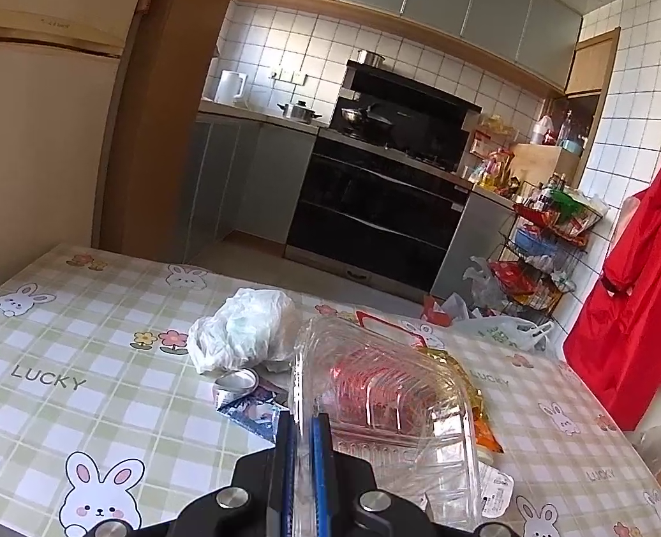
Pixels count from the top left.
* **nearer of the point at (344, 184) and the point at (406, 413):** The point at (406, 413)
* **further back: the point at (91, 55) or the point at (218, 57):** The point at (218, 57)
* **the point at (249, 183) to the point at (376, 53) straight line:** 1.2m
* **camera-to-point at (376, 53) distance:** 2.4m
